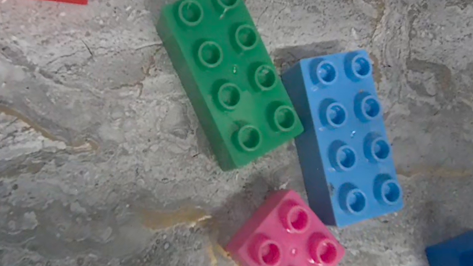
If this photo were mirrored horizontally, which would appear on the left, the light blue brick at (347, 136) or the green brick at (228, 75)?
the light blue brick
Nudging the light blue brick at (347, 136) so it sits further from the image's vertical centre line means moving it which way, right or left?
right
